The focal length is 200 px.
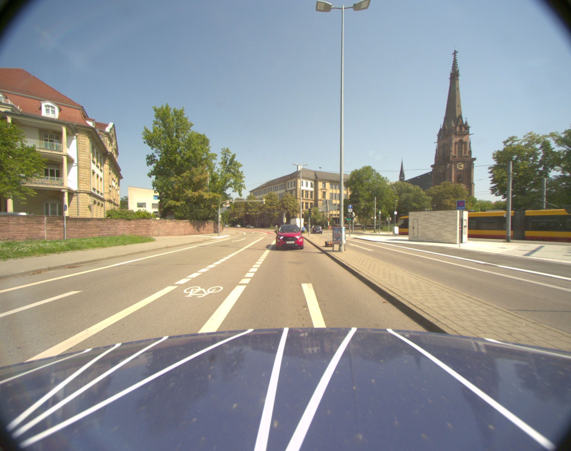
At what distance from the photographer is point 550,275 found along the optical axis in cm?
670

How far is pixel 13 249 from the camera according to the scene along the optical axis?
11092mm

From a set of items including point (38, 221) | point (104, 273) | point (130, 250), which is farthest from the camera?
point (38, 221)

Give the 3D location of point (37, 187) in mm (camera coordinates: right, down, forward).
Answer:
(-30223, -4852, 24361)

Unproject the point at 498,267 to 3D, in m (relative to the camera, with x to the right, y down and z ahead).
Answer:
(8.50, 1.58, 8.03)

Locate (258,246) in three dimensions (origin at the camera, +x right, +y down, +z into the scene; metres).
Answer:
(-2.34, 1.49, 16.37)

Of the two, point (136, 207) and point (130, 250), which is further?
point (136, 207)

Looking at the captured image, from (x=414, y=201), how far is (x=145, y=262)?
7267 cm

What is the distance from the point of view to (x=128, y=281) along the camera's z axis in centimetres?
639

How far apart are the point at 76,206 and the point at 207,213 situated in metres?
17.8

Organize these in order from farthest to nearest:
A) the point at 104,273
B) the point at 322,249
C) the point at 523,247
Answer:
the point at 523,247 → the point at 322,249 → the point at 104,273

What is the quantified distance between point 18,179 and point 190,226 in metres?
16.4

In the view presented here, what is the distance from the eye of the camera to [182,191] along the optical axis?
3206 centimetres

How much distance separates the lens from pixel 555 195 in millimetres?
34593

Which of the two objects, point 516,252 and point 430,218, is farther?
point 430,218

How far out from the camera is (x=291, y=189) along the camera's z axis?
78898 mm

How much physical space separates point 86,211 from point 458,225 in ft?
147

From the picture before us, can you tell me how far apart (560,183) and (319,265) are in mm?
60364

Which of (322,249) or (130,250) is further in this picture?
(130,250)

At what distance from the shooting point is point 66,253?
1091cm

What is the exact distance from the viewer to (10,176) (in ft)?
60.2

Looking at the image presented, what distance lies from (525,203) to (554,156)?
9.42 meters

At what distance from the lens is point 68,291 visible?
17.9 ft
